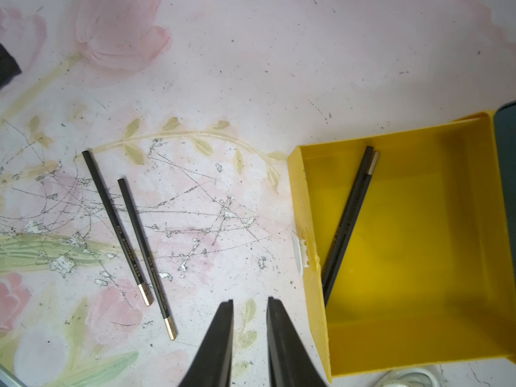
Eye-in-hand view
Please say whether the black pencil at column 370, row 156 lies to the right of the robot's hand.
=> yes
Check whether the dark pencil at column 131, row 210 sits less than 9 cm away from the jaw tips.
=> no
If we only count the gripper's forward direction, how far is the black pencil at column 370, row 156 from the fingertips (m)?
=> 0.160 m
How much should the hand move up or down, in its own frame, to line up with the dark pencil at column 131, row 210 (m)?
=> 0.040 m down
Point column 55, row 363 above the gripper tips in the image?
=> no
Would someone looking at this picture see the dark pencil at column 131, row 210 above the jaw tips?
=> yes
